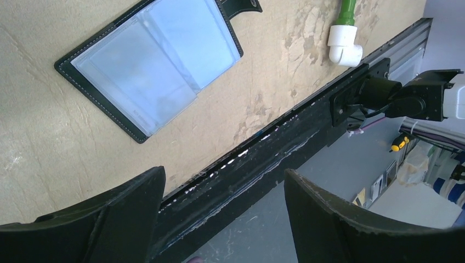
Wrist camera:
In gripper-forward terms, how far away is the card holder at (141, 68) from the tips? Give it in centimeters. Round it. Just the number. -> 11
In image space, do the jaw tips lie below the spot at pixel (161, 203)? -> no
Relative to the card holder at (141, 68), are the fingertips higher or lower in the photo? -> lower
